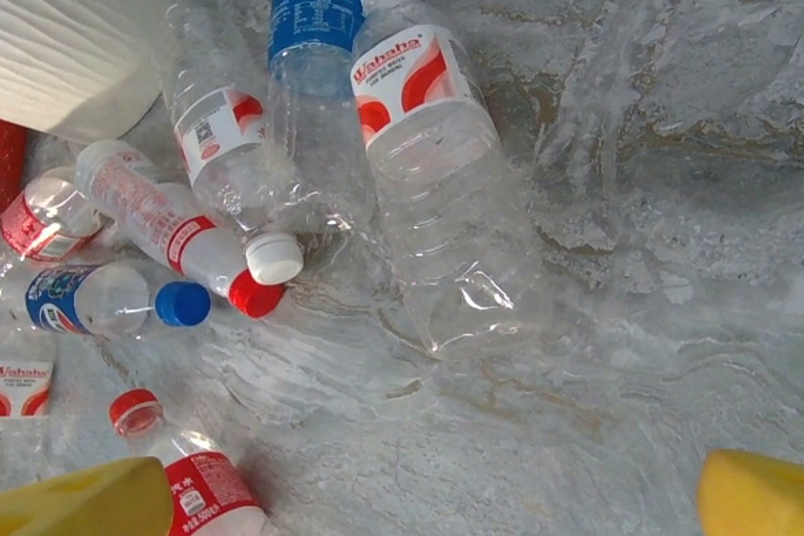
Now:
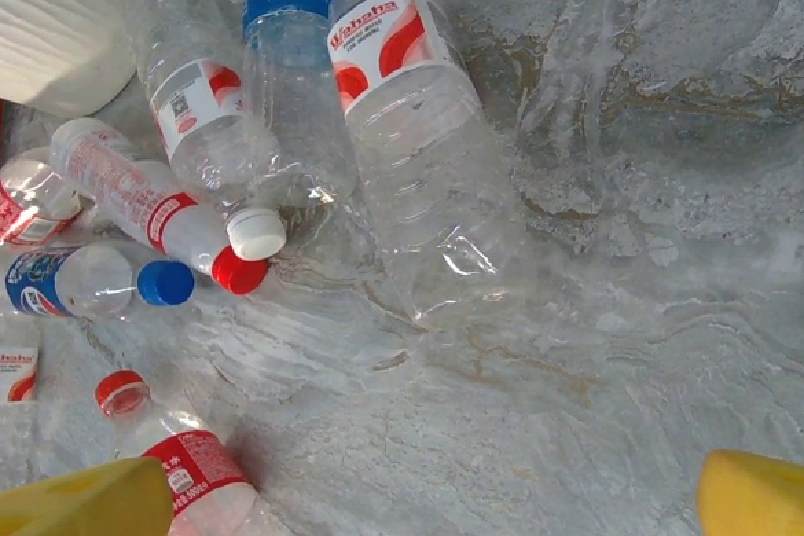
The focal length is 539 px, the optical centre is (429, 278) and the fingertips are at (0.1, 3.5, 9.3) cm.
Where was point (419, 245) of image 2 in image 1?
[437, 278]
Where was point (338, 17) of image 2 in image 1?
[362, 52]
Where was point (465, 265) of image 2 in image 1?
[482, 300]
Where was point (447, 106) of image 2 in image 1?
[467, 141]
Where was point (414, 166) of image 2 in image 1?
[433, 200]
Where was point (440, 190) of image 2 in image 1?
[458, 224]
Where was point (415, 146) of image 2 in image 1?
[435, 180]
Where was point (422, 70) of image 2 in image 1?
[443, 107]
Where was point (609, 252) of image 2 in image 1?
[624, 288]
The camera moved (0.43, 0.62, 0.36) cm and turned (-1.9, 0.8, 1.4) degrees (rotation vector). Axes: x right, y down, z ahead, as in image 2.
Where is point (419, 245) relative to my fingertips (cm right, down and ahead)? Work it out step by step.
Same point in image 1: (437, 278)
Lens distortion: small
Without the rotation = (437, 278) rotated by (1.9, -0.8, -1.4) degrees = (429, 260)
Disparity in y = 260 - 245 = 15 px
Pixels from centre = 260 - 278 = -18 px
Depth = (focal length * move down - pixels from centre * move ahead) / disparity = (539 * 0.62 - (-18) * 0.36) / 15 = (334.18 - (-6.48)) / 15 = 340.66 / 15 = 22.7 cm
Right of the camera = (x - centre x) * depth / focal length = (419 - 429) * 22.7 / 539 = -0.4 cm
Down from the camera = (y - centre y) * depth / focal length = (245 - 278) * 22.7 / 539 = -1.4 cm
Offset = (right, down, depth) - fingertips = (-0.4, -1.4, 22.7) - (0.1, 3.5, 9.3) = (-0.5, -4.9, 13.4) cm
Would closing now pinch that exact spot? no
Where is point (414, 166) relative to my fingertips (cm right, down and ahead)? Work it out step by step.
Same point in image 1: (433, 200)
Lens distortion: small
Without the rotation = (433, 200) rotated by (1.9, -0.8, -1.4) degrees = (423, 182)
Disparity in y = 182 - 166 = 16 px
Pixels from centre = 182 - 278 = -96 px
Depth = (focal length * move down - pixels from centre * move ahead) / disparity = (539 * 0.62 - (-96) * 0.36) / 16 = (334.18 - (-34.56)) / 16 = 368.74 / 16 = 23.0 cm
Right of the camera = (x - centre x) * depth / focal length = (414 - 429) * 23.0 / 539 = -0.6 cm
Down from the camera = (y - centre y) * depth / focal length = (166 - 278) * 23.0 / 539 = -4.8 cm
Offset = (right, down, depth) - fingertips = (-0.6, -4.8, 23.0) - (0.1, 3.5, 9.3) = (-0.7, -8.3, 13.7) cm
Would closing now pinch that exact spot? no
